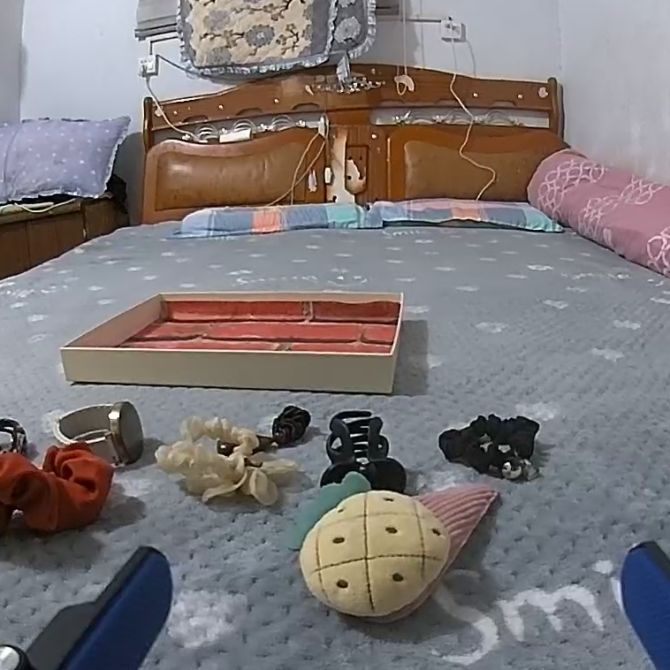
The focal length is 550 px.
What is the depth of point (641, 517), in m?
0.271
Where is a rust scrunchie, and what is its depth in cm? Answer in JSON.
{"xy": [65, 494], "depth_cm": 25.3}
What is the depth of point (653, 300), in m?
0.769
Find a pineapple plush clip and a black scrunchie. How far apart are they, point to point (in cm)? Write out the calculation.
Pineapple plush clip: pixel (375, 554), depth ≈ 20.8 cm
Black scrunchie: pixel (498, 459), depth ≈ 32.8 cm
Offset in the image plane ≈ 7.4 cm
Depth offset = 32.8 - 20.8 = 12.0 cm
Distance = sqrt(offset in the image plane^2 + depth offset^2) = sqrt(7.4^2 + 12.0^2) = 14.1 cm
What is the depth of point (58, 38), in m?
1.823
